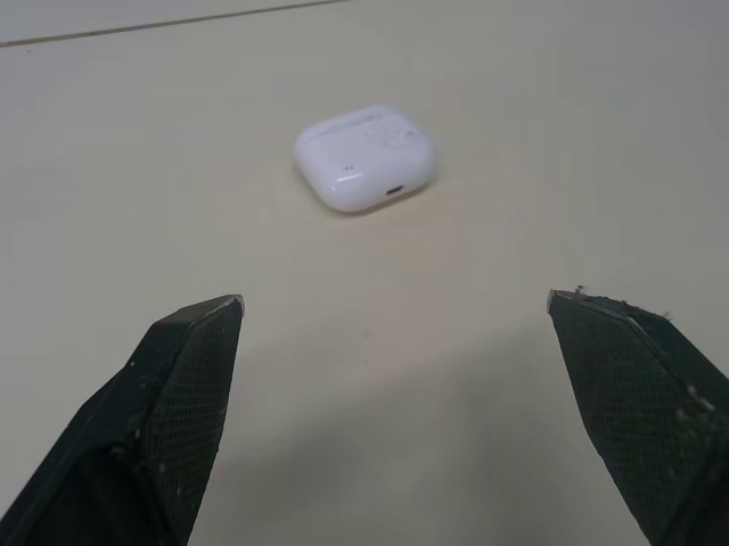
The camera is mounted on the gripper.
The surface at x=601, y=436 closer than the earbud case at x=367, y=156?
Yes

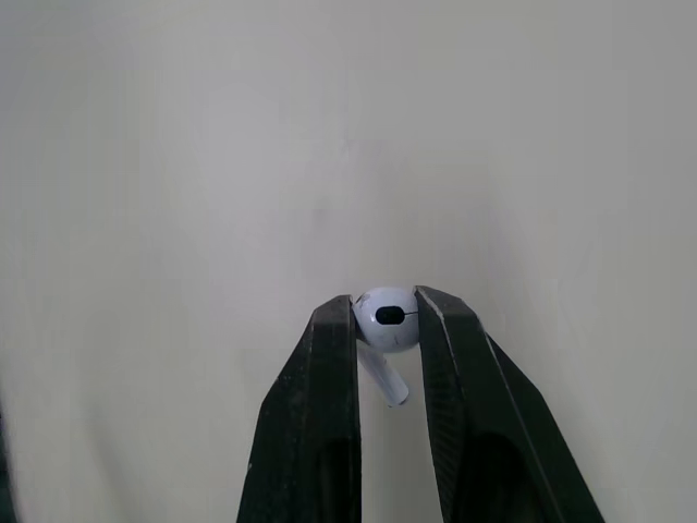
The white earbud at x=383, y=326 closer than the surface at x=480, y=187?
Yes

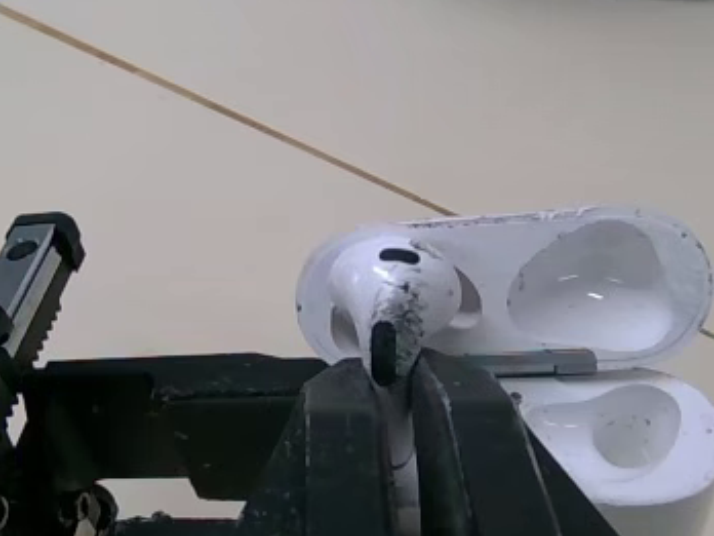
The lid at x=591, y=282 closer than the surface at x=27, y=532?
Yes

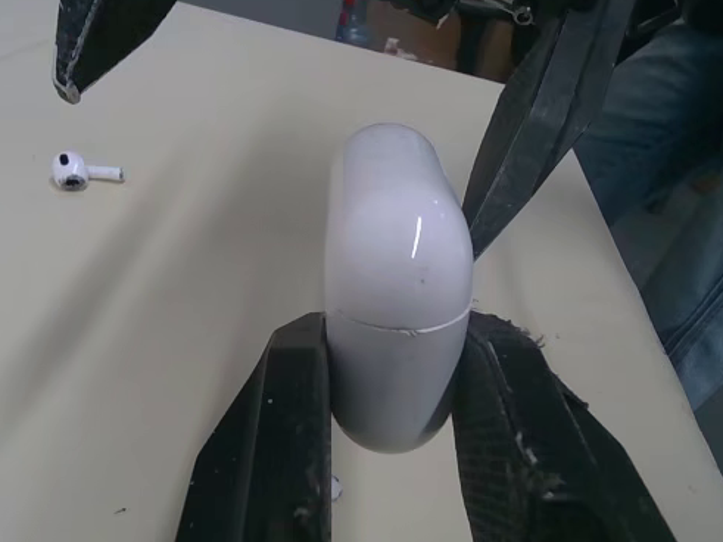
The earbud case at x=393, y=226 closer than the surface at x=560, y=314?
Yes

